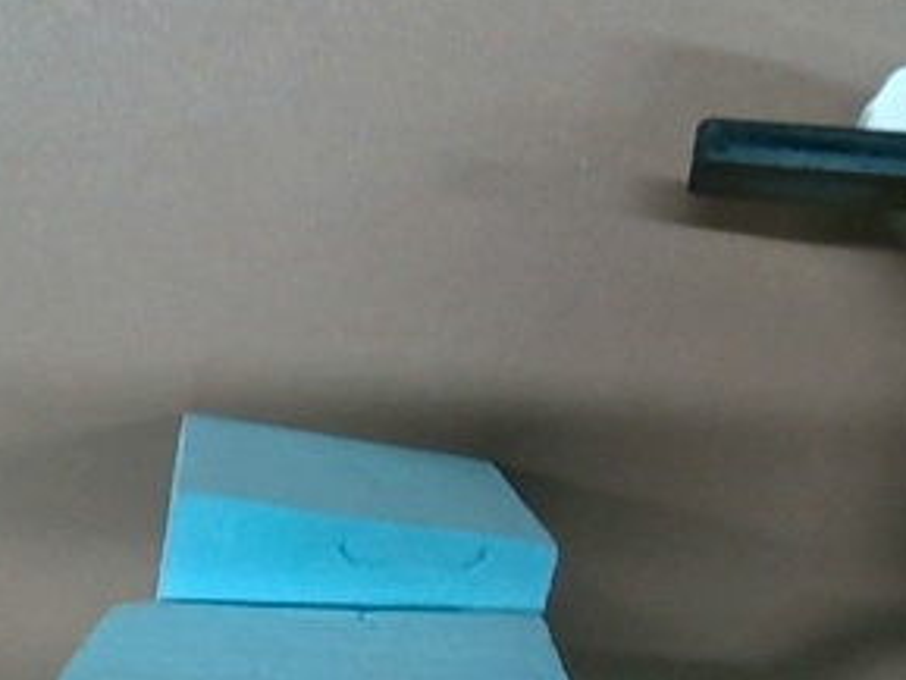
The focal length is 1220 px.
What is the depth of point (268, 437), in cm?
22.8
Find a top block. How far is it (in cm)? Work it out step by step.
Pixel: (286, 518)
Edge pixels: (169, 506), (555, 558)
Span in the image = sqrt((555 - 169)^2 + (558 - 506)^2) = 389 px
True span: about 5.9 cm
Distance from the camera = focal length * true span / span in the image = 1220 * 5.9 / 389 = 18.5 cm
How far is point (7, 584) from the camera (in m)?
0.24
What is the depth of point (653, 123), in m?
0.23
